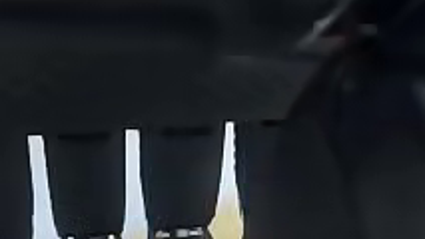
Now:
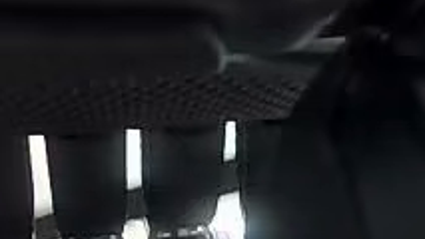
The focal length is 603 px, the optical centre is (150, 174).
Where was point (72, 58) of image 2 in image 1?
on the gripper
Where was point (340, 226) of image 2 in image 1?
on the gripper
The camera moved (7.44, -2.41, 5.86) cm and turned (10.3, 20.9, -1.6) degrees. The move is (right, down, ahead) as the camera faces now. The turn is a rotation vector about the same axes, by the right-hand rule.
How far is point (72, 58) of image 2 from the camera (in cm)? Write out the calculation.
Same point in image 1: it moves with the camera, so can't triangulate
Depth by eye ~ 6.8 cm
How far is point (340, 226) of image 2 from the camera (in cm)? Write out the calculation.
Same point in image 1: it moves with the camera, so can't triangulate
Depth by eye ~ 7.1 cm
